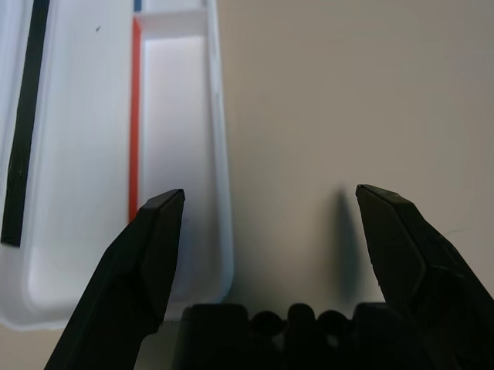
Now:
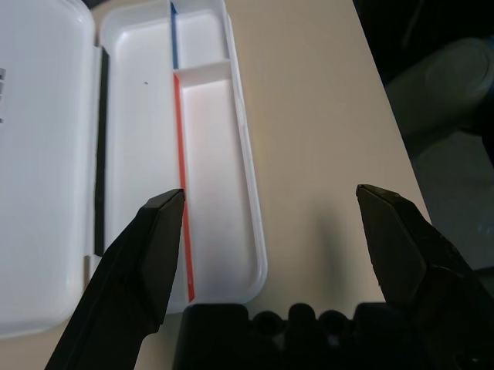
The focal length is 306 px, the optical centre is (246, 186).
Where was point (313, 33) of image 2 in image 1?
out of view
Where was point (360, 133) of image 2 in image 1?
out of view
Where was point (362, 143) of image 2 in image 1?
out of view
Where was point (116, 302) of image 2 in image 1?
on the gripper
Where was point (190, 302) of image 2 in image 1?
hidden
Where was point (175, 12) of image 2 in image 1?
out of view
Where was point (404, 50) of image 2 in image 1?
out of view
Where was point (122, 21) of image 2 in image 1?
out of view
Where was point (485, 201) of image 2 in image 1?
out of view
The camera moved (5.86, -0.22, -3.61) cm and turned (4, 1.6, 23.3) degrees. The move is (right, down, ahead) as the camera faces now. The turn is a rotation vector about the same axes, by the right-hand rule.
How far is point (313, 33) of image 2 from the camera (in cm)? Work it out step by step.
Same point in image 1: out of view, so can't triangulate
Depth ≈ 20.1 cm
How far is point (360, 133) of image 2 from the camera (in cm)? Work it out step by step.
Same point in image 1: out of view, so can't triangulate
Depth ≈ 17.2 cm
